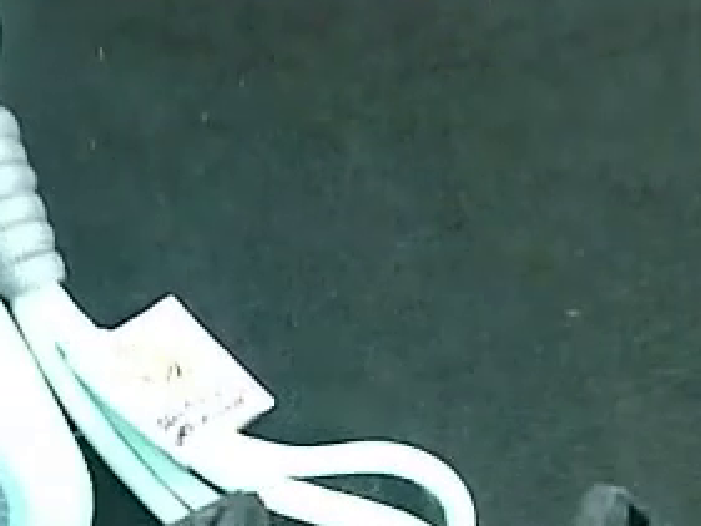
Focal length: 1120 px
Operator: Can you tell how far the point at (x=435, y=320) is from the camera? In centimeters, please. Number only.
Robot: 22.9
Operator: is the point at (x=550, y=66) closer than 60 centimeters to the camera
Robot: yes
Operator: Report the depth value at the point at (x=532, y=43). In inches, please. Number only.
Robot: 10.1
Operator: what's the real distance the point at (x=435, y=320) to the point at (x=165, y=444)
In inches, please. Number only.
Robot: 2.5
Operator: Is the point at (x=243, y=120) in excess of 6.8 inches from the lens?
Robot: yes
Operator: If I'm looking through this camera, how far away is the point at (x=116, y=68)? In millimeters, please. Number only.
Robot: 238
